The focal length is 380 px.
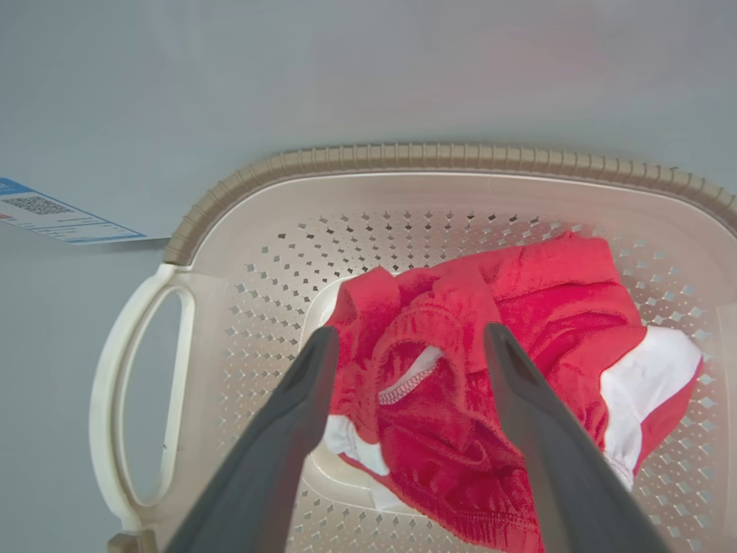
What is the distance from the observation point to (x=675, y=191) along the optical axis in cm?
15.4

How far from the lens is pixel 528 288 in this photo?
0.161 meters

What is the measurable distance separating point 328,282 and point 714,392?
0.227 meters

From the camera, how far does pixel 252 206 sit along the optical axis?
18.3 cm

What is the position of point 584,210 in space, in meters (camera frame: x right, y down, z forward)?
(0.106, -0.032, 0.175)

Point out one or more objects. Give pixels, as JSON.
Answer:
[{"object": "clothes", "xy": [568, 306]}, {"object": "basket", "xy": [484, 157]}]

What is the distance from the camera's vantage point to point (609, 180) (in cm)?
15.9

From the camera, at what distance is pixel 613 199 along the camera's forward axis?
164mm

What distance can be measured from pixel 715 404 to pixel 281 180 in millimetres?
240

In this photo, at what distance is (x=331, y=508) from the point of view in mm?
203

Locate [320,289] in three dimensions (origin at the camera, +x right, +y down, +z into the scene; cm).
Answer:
(-3.2, 1.0, 25.8)

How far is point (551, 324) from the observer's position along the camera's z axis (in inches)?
6.23

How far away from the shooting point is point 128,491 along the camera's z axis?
144 mm

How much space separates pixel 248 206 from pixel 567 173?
0.479 feet
